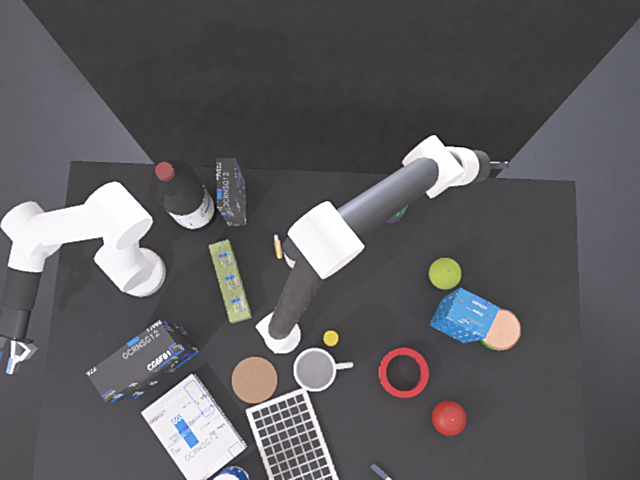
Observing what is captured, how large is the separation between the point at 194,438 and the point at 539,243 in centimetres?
83.4

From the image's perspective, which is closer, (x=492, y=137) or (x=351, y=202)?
(x=351, y=202)

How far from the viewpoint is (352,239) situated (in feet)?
2.271

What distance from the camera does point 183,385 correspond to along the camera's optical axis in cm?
133.7

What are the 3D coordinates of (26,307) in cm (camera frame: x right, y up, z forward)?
(-54.2, -12.5, 121.3)

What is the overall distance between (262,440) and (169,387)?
224 mm

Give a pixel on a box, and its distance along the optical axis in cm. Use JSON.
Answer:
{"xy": [464, 316], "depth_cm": 121.2}

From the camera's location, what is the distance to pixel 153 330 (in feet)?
3.908

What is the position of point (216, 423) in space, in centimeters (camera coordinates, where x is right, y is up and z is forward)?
(-20.8, -36.9, 132.2)

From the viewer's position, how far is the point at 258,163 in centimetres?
215.8

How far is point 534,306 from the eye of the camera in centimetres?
140.3

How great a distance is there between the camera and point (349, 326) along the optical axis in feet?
4.578

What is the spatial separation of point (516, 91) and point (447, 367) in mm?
662

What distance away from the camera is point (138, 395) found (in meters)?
1.351

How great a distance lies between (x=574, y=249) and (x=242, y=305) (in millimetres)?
725

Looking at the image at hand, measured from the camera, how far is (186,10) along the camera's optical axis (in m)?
1.246

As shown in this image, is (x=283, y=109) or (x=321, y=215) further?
(x=283, y=109)

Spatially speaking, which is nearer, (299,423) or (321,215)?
(321,215)
